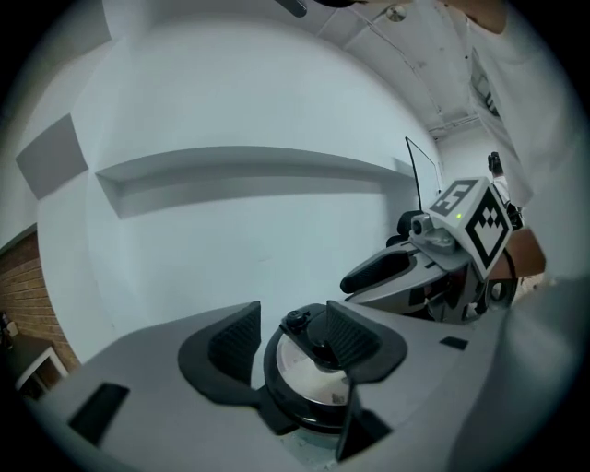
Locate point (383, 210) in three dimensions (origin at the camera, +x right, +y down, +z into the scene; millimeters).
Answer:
(752, -199, 1055)

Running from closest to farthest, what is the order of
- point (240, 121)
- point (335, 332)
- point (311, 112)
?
point (335, 332)
point (240, 121)
point (311, 112)

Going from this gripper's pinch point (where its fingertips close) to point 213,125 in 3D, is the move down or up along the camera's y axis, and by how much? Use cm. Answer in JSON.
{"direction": "up", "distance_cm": 42.1}

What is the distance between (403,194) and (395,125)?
748mm

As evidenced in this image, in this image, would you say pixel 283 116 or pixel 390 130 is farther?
pixel 390 130

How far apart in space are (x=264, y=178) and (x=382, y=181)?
3.371 feet

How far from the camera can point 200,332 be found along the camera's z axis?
0.153 ft

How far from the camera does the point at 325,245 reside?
0.766 metres

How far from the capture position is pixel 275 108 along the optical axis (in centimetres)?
45.8

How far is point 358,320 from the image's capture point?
0.208 feet

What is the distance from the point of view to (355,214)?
0.882m

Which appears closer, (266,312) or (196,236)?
(196,236)

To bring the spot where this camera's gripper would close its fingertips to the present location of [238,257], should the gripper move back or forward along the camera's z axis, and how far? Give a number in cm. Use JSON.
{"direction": "forward", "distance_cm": 44.9}

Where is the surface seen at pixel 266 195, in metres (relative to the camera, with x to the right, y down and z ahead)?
(-0.129, -0.174, 0.613)

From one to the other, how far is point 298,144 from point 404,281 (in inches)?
22.76

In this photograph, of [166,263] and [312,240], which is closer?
[166,263]

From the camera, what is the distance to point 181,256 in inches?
17.82

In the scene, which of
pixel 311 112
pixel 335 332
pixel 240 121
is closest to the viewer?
pixel 335 332

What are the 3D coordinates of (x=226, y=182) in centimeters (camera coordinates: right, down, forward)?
(-28.9, -21.9, 53.0)

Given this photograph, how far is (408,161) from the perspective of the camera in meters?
1.083

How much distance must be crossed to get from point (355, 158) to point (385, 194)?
630 mm

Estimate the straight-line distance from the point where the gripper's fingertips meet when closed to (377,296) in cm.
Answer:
6.6

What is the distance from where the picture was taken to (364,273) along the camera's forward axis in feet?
0.563

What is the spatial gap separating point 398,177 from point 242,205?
4.600 feet

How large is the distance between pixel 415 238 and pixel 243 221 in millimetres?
566

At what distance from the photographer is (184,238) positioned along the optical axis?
46.1cm

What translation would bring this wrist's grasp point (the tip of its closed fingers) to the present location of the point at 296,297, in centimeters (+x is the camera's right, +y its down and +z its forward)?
(-0.2, 27.5, 57.4)
